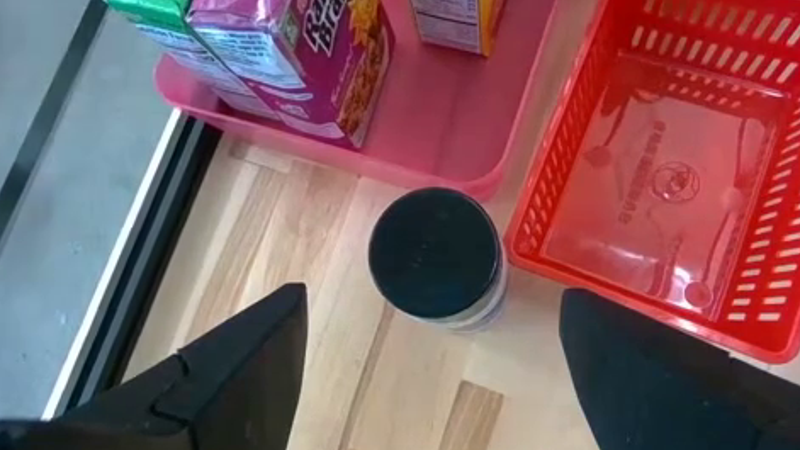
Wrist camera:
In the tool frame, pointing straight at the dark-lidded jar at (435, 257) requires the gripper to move down.
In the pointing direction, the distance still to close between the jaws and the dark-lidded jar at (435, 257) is 7 cm.
